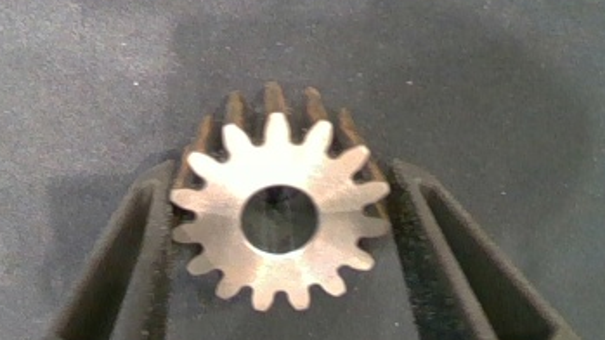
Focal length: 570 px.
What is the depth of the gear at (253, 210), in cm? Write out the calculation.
Physical span ≈ 3.3 cm
Endpoints: (189, 210), (363, 210)
Span in pixels = 363 - 189 = 174 px
Depth = focal length × physical span / span in pixels = 570 × 3.3 / 174 = 10.8 cm
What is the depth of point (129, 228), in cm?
9.9
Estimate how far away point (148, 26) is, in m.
0.117
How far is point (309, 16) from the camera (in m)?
0.115
